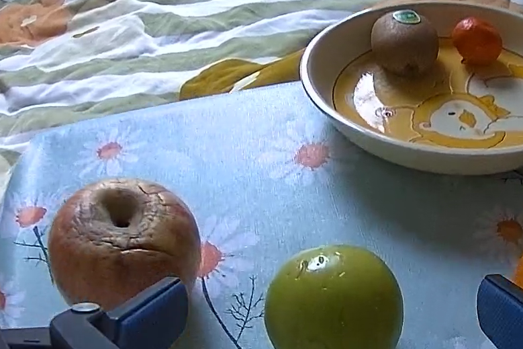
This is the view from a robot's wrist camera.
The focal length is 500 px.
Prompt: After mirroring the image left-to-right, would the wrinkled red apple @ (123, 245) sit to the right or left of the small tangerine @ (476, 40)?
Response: Right.

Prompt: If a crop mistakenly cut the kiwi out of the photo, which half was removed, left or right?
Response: Right.

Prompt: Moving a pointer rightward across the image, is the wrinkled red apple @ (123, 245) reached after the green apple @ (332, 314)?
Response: No.

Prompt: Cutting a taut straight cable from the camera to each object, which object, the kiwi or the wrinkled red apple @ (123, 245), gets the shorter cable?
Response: The wrinkled red apple.

